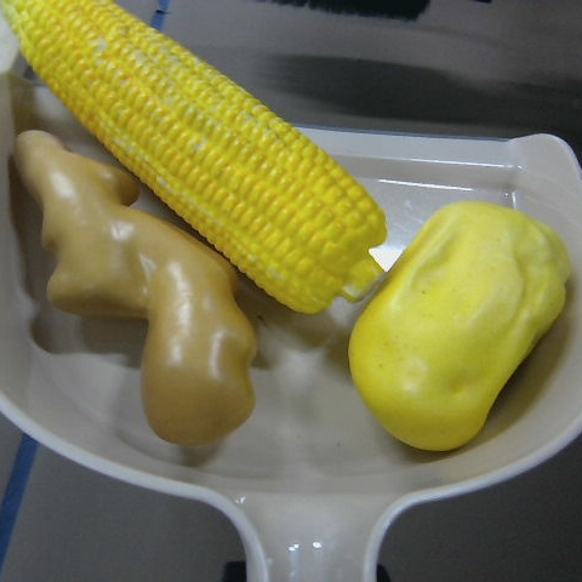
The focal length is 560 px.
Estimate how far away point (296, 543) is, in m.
0.141
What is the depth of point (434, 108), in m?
0.434
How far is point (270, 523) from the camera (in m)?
0.145
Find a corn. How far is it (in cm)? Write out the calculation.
Position in the image: (250, 182)
Endpoints: (147, 185), (237, 84)
Size in the image = √((237 − 147)² + (185 − 84)²) = 135 px
Real size ≈ 4.7 cm
Distance from the camera = focal length × real size ÷ size in the image = 560 × 4.7 ÷ 135 = 19.5 cm
